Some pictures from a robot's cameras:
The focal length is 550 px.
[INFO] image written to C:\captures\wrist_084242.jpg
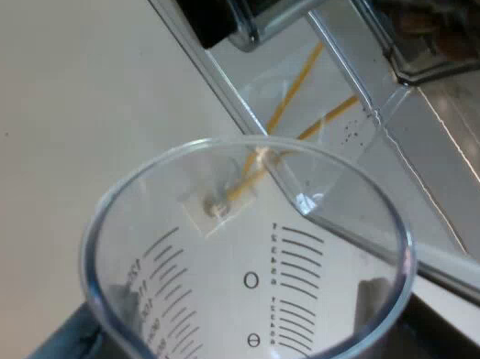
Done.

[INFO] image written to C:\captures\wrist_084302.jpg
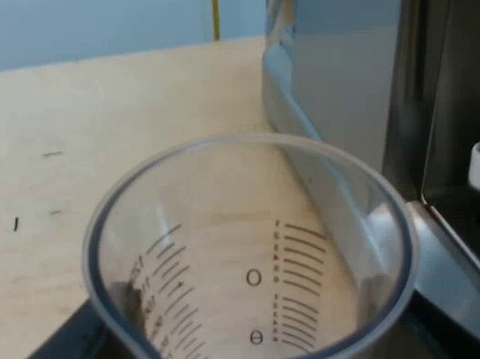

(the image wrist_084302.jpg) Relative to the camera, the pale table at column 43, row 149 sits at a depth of 373 millimeters.
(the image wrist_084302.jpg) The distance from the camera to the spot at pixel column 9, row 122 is 403 millimeters.
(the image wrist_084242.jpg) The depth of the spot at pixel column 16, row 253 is 830 millimeters.
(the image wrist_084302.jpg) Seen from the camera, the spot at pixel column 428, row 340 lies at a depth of 88 millimeters.
